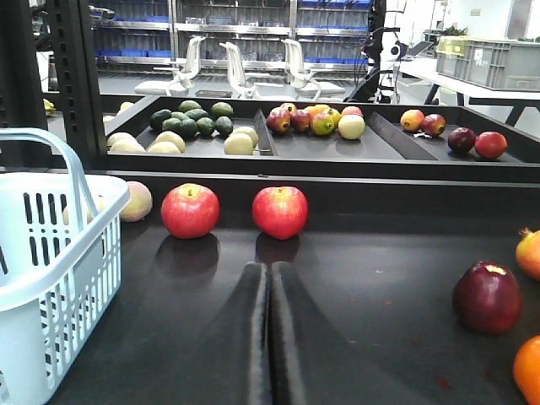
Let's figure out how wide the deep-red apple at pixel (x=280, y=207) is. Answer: The real-world width of the deep-red apple at pixel (x=280, y=207) is close to 3.7 inches.
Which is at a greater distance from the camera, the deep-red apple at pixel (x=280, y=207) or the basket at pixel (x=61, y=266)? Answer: Between the deep-red apple at pixel (x=280, y=207) and the basket at pixel (x=61, y=266), the greater distance from the camera belongs to the deep-red apple.
